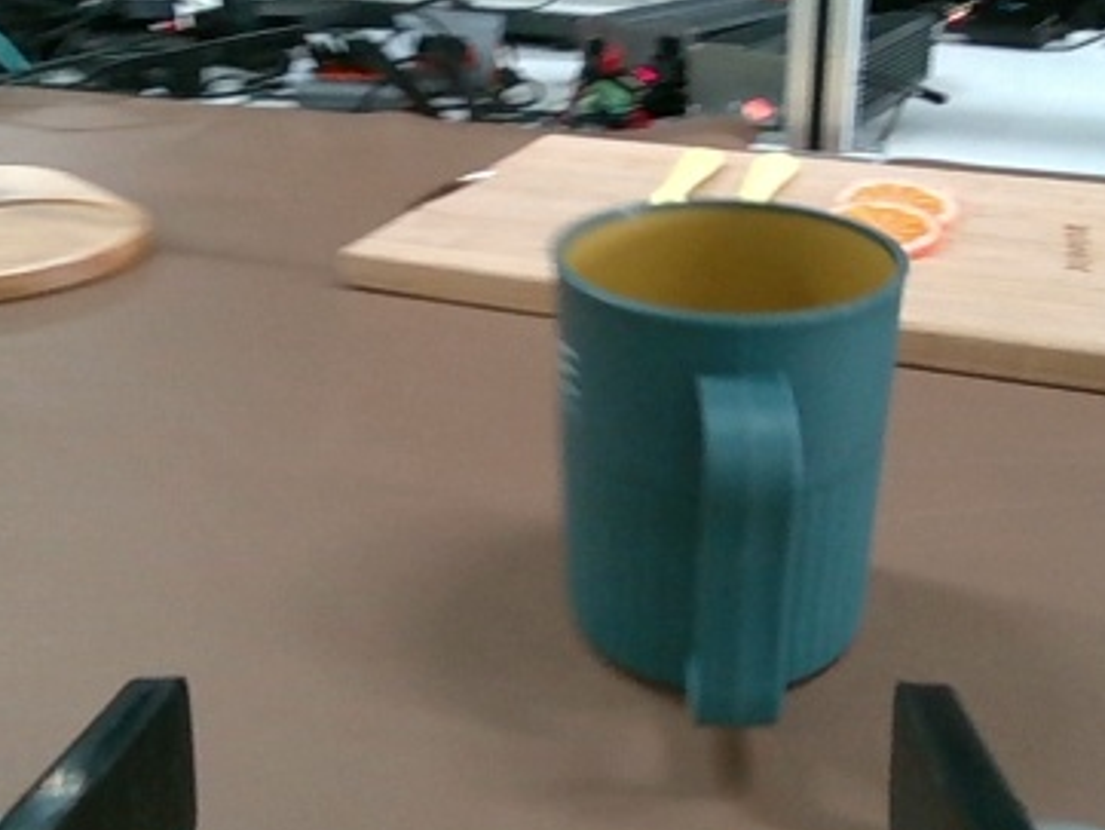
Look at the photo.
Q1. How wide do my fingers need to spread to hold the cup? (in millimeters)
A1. 71 mm

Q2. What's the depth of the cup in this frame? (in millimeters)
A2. 240 mm

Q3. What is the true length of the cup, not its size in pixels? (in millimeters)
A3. 128 mm

